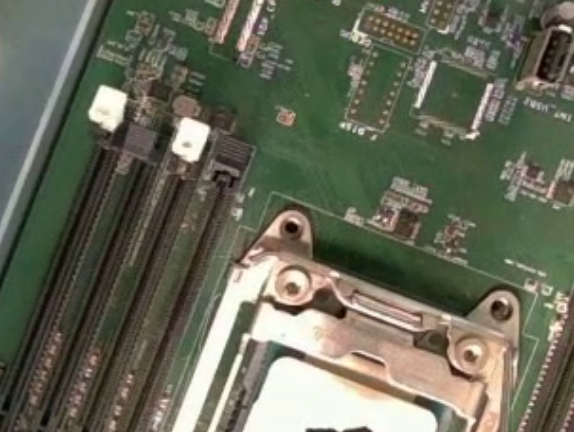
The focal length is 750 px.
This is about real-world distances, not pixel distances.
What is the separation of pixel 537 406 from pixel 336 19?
0.108m

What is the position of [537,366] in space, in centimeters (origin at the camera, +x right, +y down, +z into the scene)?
(6.3, 3.7, 18.9)

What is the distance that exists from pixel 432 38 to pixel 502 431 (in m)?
0.096

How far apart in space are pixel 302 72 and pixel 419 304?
0.210 ft

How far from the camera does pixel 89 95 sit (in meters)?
0.187

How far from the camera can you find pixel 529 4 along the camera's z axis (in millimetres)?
184

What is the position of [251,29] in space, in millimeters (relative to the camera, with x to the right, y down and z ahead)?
(-9, -47, 185)

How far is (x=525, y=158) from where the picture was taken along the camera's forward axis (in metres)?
0.186

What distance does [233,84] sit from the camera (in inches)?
7.32

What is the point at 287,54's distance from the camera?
0.185 meters

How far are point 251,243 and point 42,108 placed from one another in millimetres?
60

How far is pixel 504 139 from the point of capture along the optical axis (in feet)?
0.610

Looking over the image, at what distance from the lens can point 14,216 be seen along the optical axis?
184mm

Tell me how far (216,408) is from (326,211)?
55 millimetres

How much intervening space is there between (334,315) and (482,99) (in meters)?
0.065

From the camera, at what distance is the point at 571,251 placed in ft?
0.615

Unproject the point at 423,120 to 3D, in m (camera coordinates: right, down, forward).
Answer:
(0.034, -0.024, 0.186)

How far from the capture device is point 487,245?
188 millimetres
